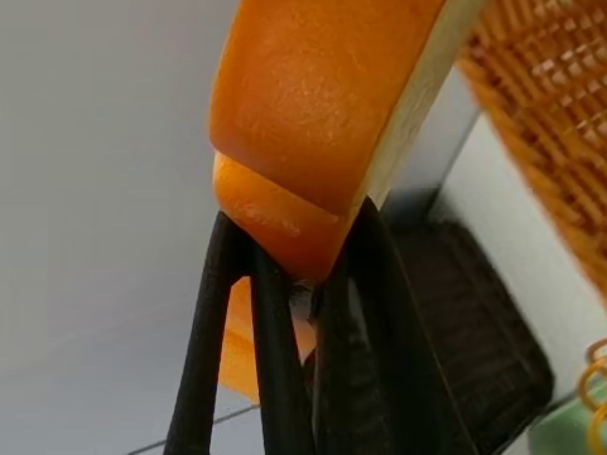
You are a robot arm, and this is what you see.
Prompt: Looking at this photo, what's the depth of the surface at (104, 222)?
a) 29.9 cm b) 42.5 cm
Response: b)

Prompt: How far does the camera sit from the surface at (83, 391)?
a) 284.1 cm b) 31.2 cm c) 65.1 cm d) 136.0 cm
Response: c)

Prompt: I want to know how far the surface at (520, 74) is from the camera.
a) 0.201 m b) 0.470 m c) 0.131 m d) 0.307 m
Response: d)

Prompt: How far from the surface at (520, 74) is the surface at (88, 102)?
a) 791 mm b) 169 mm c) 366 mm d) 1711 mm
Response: b)

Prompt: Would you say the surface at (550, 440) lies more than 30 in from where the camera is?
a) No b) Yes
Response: a)

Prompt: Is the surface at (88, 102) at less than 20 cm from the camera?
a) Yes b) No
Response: b)

